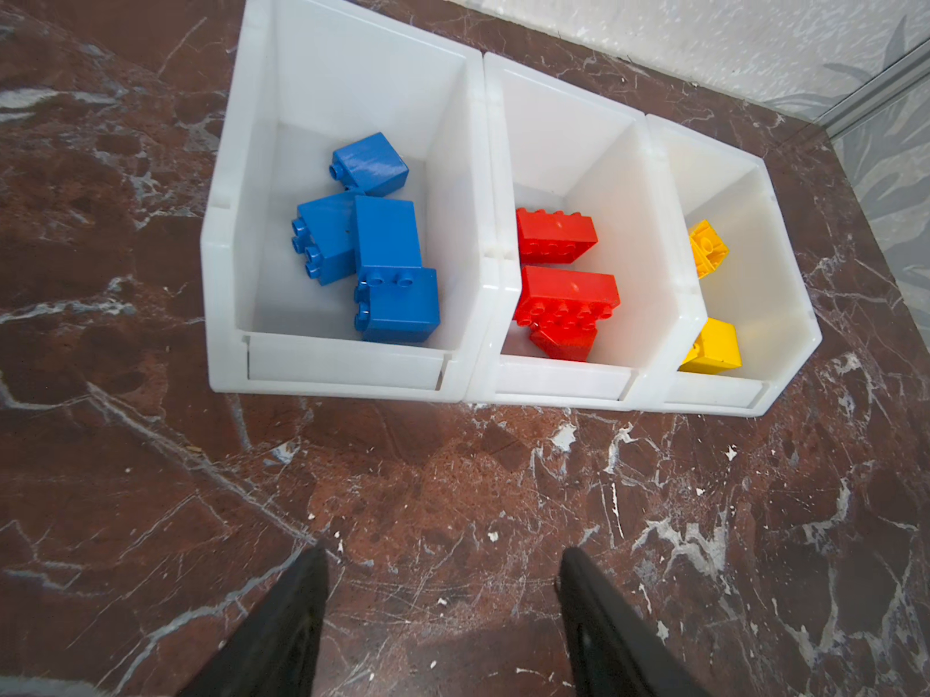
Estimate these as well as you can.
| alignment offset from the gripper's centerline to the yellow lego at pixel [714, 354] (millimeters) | right 202, then down 47 |
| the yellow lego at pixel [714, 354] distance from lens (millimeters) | 288 |
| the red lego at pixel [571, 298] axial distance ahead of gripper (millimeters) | 158 |
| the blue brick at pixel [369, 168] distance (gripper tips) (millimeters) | 224 |
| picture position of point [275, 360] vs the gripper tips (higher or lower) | higher |
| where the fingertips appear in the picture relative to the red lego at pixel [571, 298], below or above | below |
